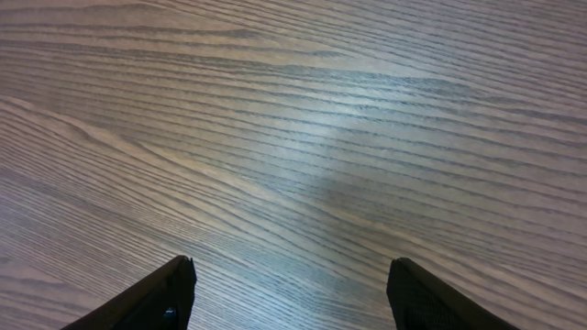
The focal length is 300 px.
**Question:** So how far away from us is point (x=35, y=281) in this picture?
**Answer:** Around 307 mm.

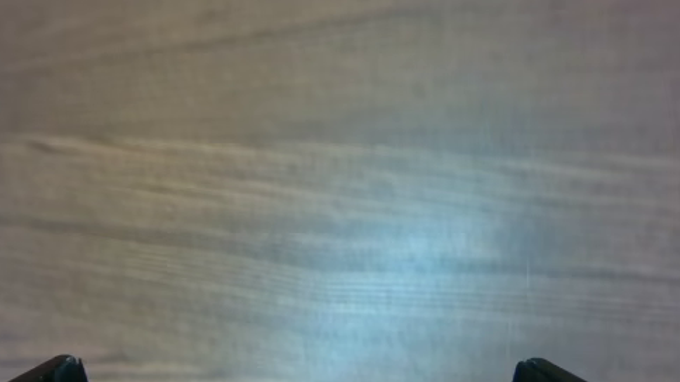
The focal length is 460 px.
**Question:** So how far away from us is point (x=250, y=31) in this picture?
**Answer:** Around 375 mm.

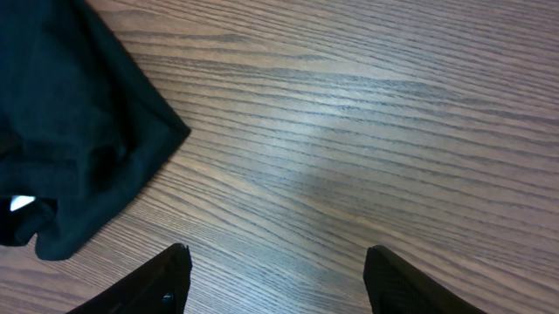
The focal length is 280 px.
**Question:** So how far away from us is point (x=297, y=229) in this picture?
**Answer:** Around 249 mm.

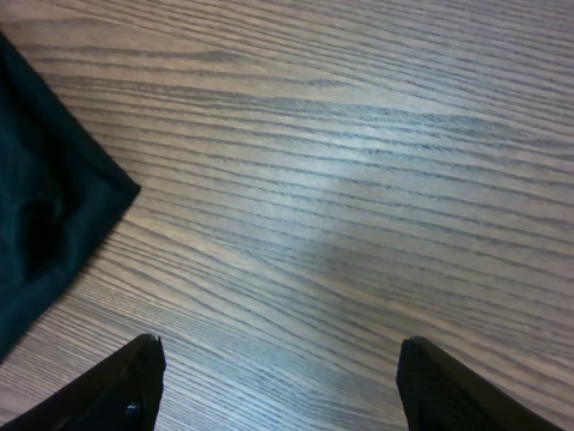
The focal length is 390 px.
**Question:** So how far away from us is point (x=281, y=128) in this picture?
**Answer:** Around 246 mm.

